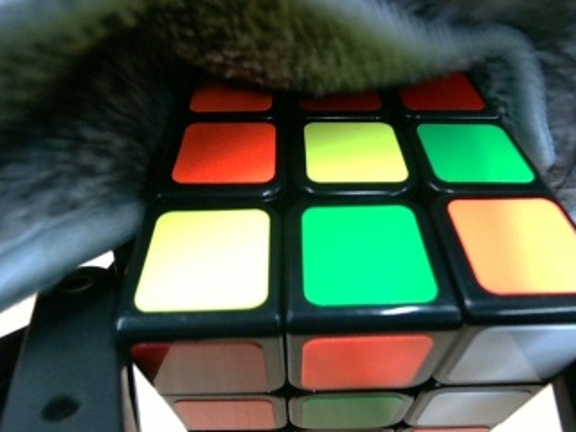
Could you work out the distance between point (371, 357) and point (465, 251)? In inches, please. Tell me briefly. Point (371, 357) and point (465, 251) are 0.9 inches apart.
What's the camera's distance to point (395, 328)? In inches, please. Tell me briefly. Along the camera's viewing axis, point (395, 328) is 2.2 inches out.
What's the distance to point (465, 251) from the camera position? In inches, please. Tell me briefly. The range from the camera to point (465, 251) is 2.5 inches.
Give the depth of point (503, 150) relative to the camera. In inches, please. Tell me briefly. Point (503, 150) lies at roughly 3.1 inches from the camera.
